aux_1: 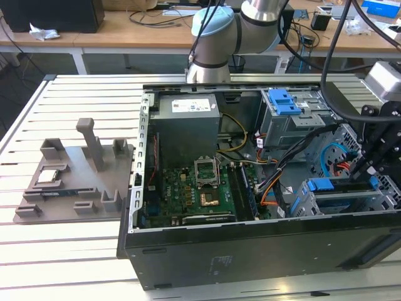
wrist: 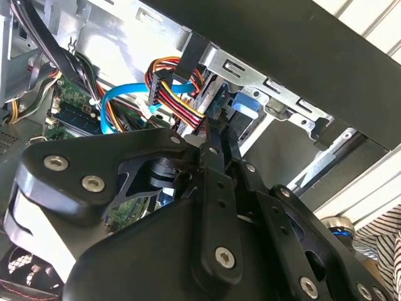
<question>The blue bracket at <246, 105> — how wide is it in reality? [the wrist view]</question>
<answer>1.0 cm</answer>
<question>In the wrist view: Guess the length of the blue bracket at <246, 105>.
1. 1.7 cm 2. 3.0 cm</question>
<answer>1.</answer>
